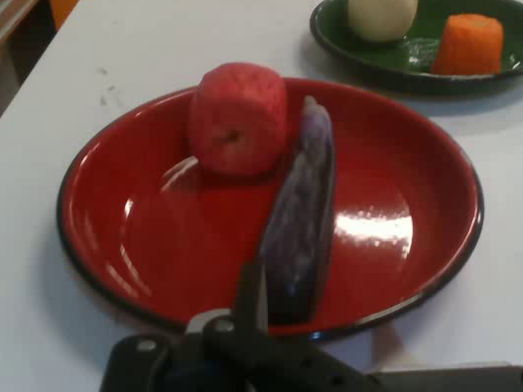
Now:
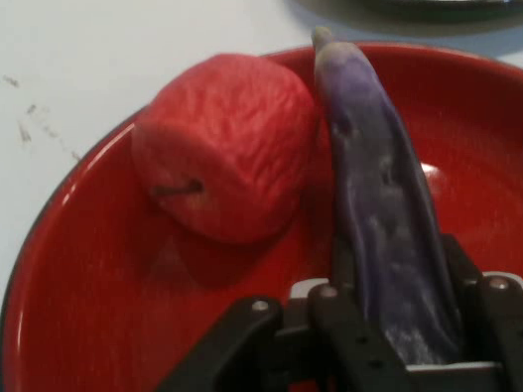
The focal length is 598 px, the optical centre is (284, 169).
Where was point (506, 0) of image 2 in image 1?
[436, 79]
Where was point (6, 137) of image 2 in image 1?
[91, 100]
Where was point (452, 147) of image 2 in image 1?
[370, 155]
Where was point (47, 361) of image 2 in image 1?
[89, 197]
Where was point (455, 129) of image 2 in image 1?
[375, 145]
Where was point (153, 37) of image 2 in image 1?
[203, 63]
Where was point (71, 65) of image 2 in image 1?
[144, 70]
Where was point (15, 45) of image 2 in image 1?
[111, 51]
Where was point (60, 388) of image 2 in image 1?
[92, 212]
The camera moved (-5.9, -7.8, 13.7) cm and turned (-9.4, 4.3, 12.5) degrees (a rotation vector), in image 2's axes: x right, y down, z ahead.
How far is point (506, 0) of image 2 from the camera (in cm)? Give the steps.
Match in image 1: (436, 79)
Lens distortion: small
Corrected for the turn = (436, 79) rotated by (9.4, -4.3, -12.5) degrees = (360, -49)
Disparity in x = 360 - 506 = -146 px
Pixels from centre = 360 - 284 = 76 px
Depth = (focal length × move right - pixels from centre × move ahead) / disparity = (598 × (-5.9) - 76 × 13.7) / (-146) = (-3528.2 - 1041.2) / (-146) = -4569.4 / (-146) = 31.3 cm
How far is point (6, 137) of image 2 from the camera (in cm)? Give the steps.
Match in image 1: (91, 100)
Lens distortion: small
Corrected for the turn = (91, 100) rotated by (9.4, -4.3, -12.5) degrees = (12, 47)
Disparity in y = 47 - 137 = -90 px
Pixels from centre = 47 - 169 = -122 px
Depth = (focal length × move down - pixels from centre × move ahead) / disparity = (598 × (-7.8) - (-122) × 13.7) / (-90) = (-4664.4 - (-1671.4)) / (-90) = -2993 / (-90) = 33.3 cm
